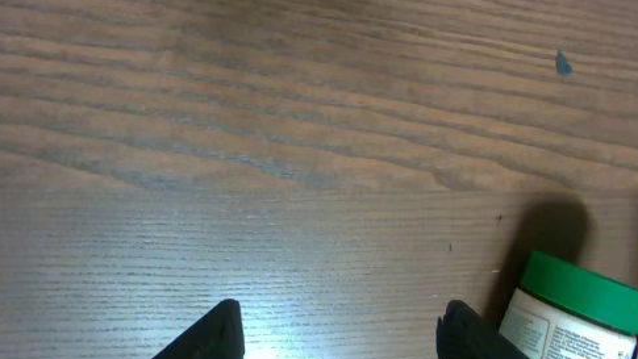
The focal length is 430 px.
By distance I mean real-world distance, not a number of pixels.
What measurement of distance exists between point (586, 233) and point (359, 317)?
17.0 cm

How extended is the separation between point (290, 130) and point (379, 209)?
7.1cm

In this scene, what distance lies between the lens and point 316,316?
0.834ft

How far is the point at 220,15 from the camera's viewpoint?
0.725 feet

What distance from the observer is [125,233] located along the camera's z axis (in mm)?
226

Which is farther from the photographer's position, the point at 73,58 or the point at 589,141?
the point at 589,141

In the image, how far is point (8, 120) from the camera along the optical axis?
0.208 meters

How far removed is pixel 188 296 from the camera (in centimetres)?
23.8

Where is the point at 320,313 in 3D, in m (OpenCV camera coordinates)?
(0.001, 0.079, 0.254)

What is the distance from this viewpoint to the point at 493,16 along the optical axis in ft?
0.826

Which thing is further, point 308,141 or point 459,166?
point 459,166

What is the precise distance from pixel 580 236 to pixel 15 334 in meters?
0.344

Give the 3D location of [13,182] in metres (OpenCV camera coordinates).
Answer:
(-0.148, 0.001, 0.213)

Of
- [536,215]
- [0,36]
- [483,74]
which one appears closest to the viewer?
[0,36]

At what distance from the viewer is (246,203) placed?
0.237 m

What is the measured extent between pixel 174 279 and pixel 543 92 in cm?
25.0

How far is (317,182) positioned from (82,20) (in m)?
0.142

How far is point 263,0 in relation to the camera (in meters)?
0.224

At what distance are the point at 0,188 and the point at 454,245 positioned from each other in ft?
0.816

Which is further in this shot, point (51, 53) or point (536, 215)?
point (536, 215)

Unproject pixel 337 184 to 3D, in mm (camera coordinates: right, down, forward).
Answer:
(11, 3, 246)

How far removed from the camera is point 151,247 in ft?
0.755

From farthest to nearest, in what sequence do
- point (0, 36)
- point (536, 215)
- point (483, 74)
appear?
point (536, 215) → point (483, 74) → point (0, 36)
